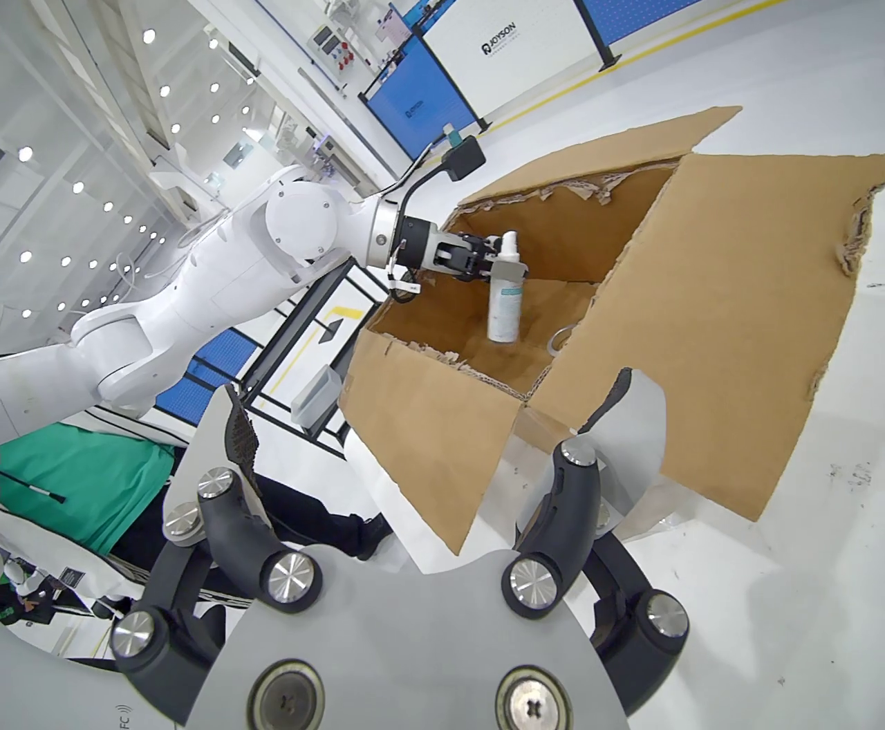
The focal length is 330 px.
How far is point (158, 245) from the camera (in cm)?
492.7
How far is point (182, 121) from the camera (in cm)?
422.1
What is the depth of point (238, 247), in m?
0.34
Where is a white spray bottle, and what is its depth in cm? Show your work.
Position in the image: (504, 293)
Edge pixels: (489, 285), (523, 289)
Size in the image = √((523 − 489)² + (289 − 285)²) = 34 px
Physical size ≈ 4.0 cm
Depth = focal length × physical size / size in the image = 330 × 4.0 / 34 = 38.8 cm
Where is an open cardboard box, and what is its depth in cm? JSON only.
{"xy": [719, 296], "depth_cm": 17.4}
